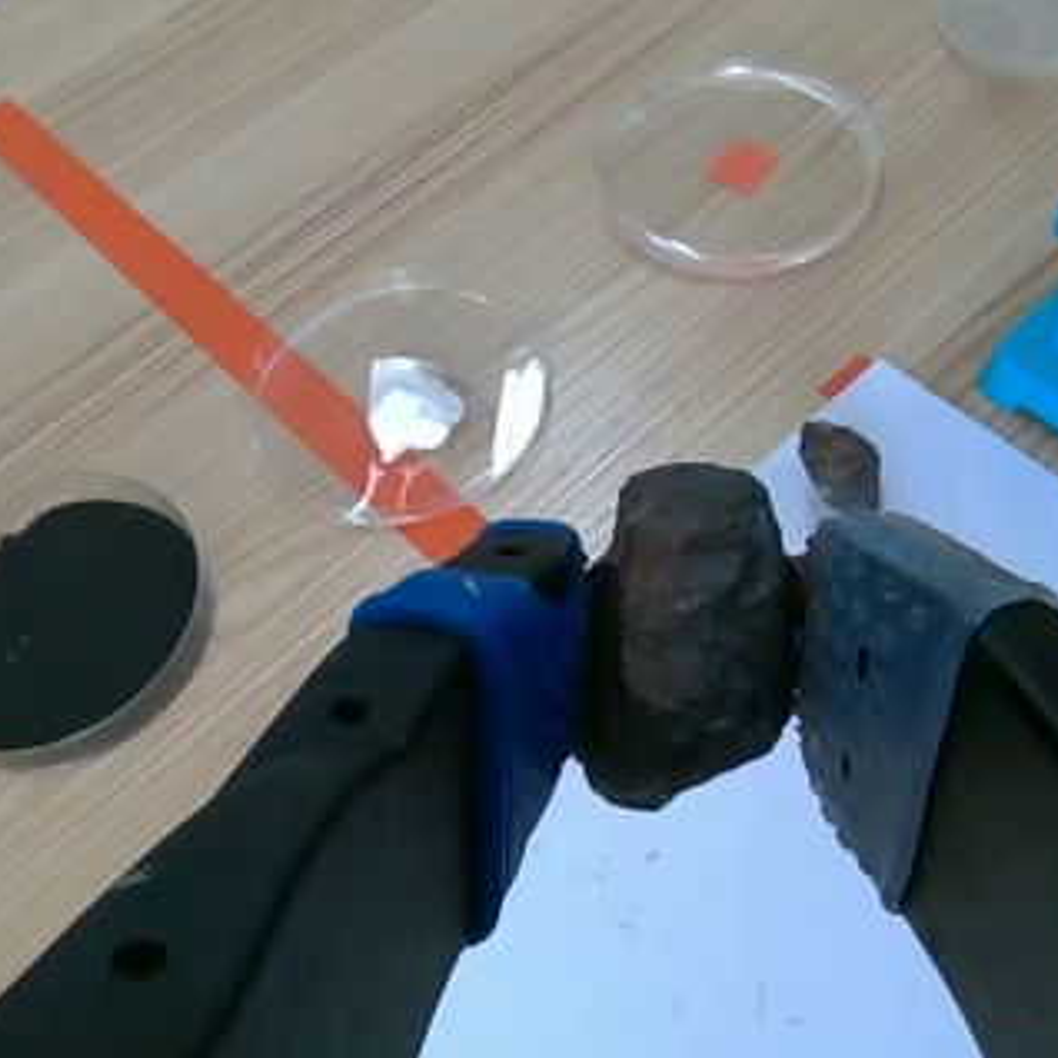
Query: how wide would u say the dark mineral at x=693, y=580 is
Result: 0.8 inches.
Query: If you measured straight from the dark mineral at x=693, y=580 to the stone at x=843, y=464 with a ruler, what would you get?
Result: 9.0 inches.
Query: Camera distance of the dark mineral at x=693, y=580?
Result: 4.8 inches.
